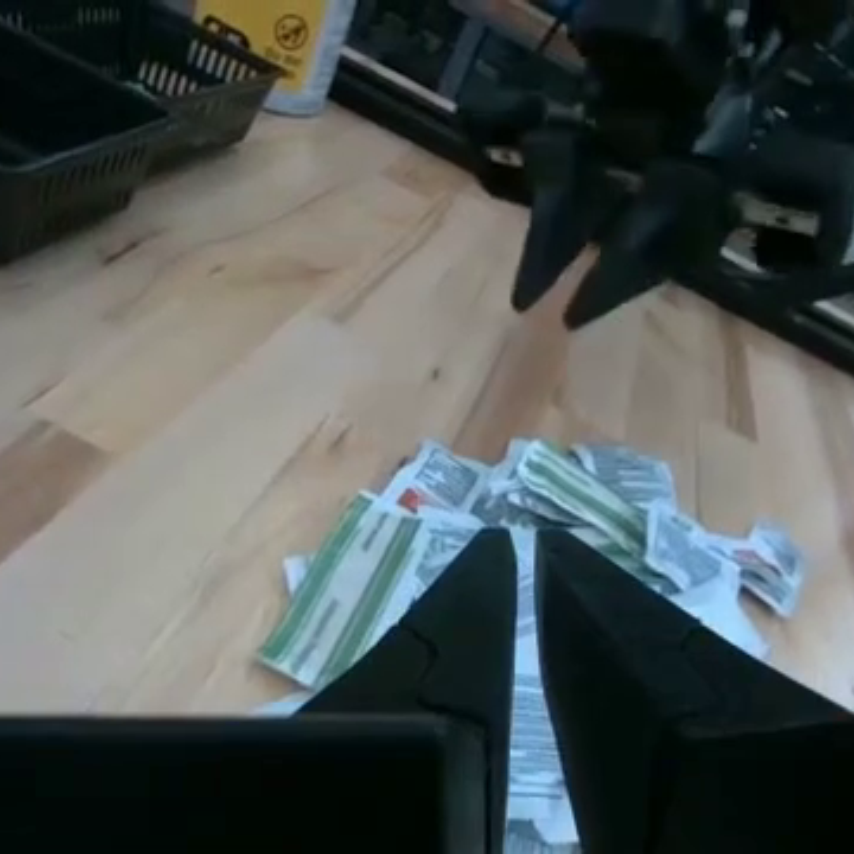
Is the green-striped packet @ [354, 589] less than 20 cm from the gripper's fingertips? Yep
